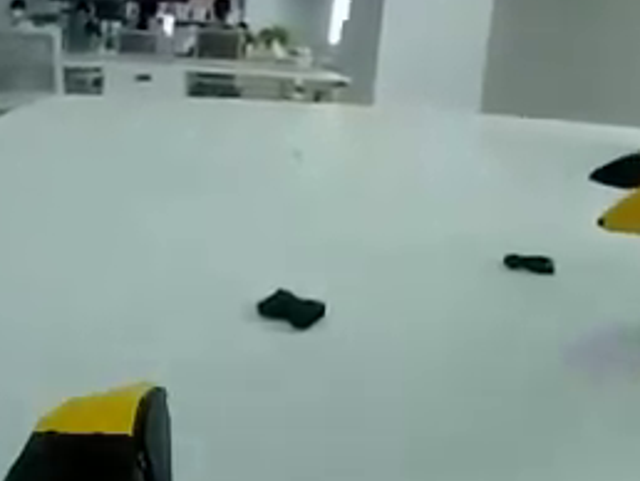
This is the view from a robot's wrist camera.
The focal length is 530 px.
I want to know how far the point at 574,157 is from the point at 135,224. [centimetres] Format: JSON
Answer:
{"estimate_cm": 68.8}
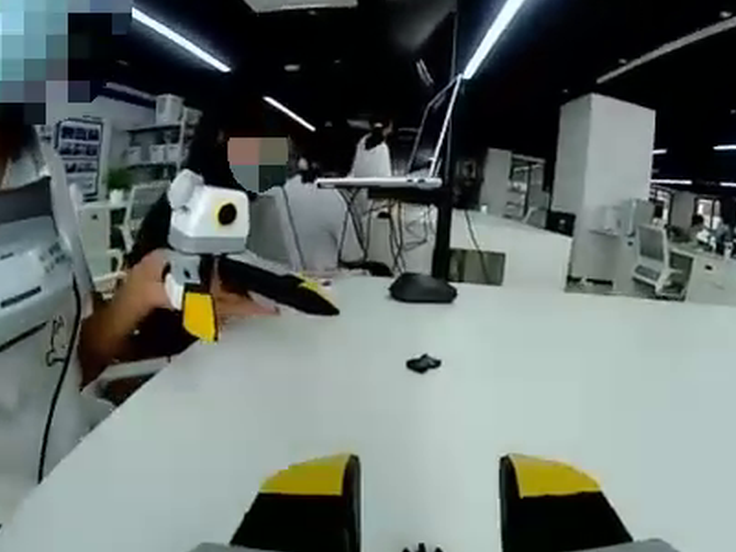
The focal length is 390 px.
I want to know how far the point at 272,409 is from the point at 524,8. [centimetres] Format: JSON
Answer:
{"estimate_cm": 355.2}
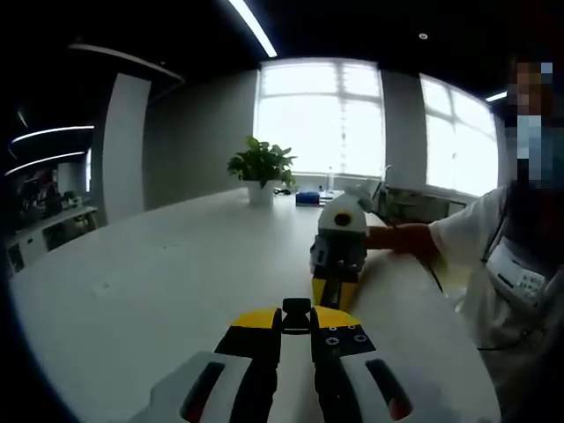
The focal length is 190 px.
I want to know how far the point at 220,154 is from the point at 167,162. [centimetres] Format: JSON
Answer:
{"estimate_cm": 124.7}
